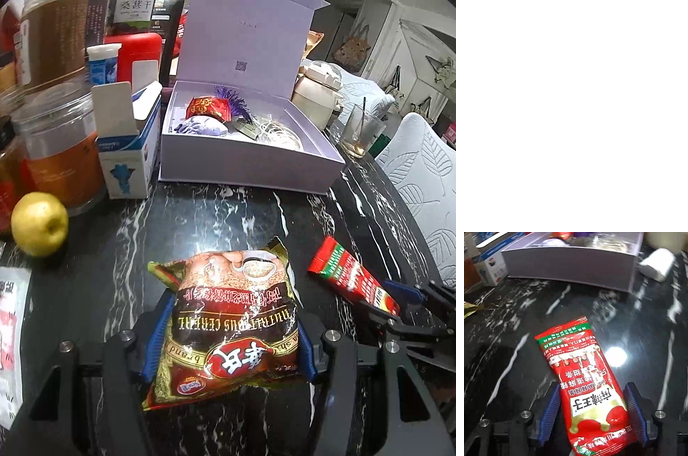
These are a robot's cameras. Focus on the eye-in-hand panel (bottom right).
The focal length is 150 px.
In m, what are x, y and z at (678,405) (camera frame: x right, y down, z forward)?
(0.093, 0.057, 0.104)

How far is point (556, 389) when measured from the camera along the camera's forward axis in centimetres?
11.2

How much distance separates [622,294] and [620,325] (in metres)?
0.056

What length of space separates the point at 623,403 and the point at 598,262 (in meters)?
0.162

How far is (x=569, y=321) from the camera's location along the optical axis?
0.166 m

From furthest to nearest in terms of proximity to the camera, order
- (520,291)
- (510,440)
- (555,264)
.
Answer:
(520,291), (555,264), (510,440)

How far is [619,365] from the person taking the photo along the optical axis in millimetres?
133

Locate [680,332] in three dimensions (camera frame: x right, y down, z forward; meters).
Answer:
(0.124, -0.014, 0.145)

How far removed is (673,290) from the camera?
18.7 centimetres

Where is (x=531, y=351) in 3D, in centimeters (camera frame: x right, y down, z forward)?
(-4.7, 0.8, 15.0)

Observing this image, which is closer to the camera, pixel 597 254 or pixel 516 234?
pixel 597 254

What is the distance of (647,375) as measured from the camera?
124 millimetres

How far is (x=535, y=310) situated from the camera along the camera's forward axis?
0.183 meters

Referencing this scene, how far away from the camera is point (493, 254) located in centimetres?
19.6

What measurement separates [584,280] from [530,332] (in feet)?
0.342

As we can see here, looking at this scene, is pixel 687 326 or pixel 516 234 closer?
pixel 687 326

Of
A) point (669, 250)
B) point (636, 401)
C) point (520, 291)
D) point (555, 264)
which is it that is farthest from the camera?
point (669, 250)

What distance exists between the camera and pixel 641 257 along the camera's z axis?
0.246 meters

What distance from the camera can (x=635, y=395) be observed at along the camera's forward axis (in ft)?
0.303

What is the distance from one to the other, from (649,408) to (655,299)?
0.515 feet

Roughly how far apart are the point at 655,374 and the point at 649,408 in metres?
0.059

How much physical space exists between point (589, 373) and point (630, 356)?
4.7 centimetres

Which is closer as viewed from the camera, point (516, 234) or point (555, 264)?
point (555, 264)
